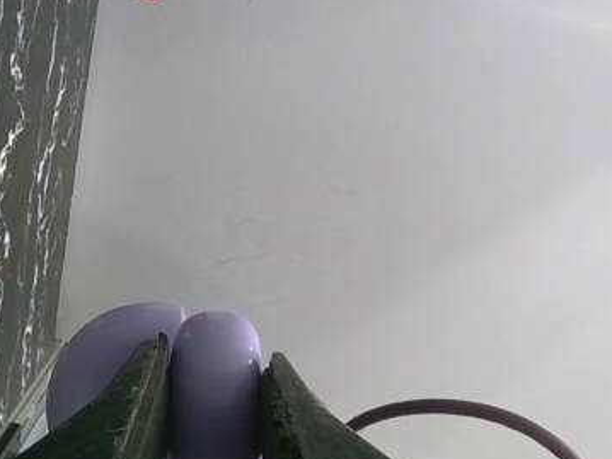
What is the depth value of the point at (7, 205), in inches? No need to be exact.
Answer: Approximately 20 inches.
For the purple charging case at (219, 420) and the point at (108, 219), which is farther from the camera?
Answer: That would be the point at (108, 219).
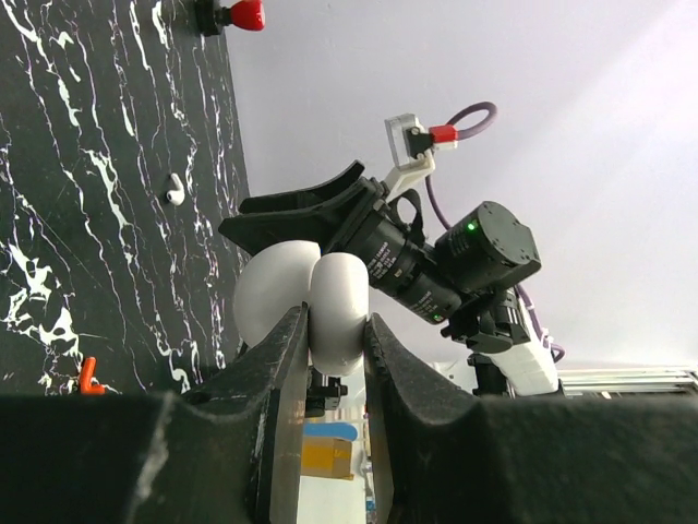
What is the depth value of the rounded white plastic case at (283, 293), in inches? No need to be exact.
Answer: Approximately 6 inches.
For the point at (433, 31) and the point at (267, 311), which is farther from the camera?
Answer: That would be the point at (433, 31).
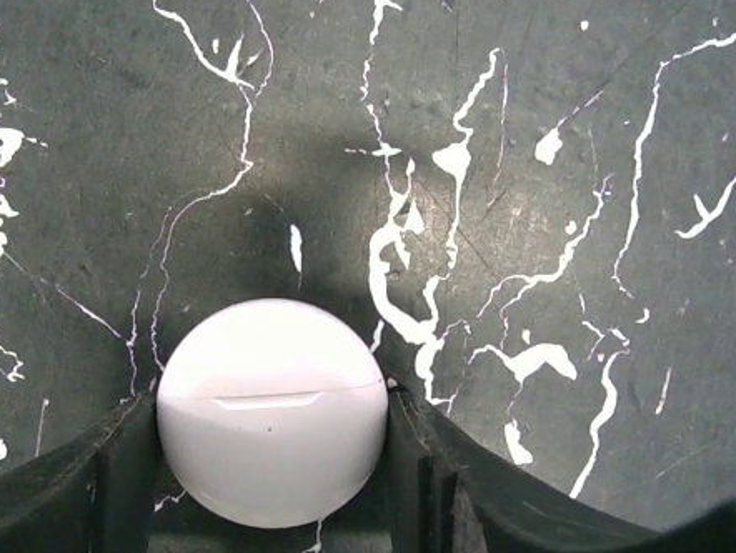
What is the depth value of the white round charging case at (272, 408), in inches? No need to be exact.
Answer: Approximately 5 inches.
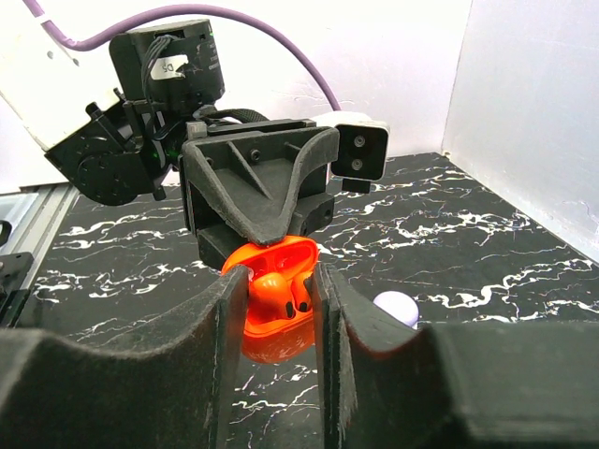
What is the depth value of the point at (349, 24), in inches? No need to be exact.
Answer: Approximately 25 inches.
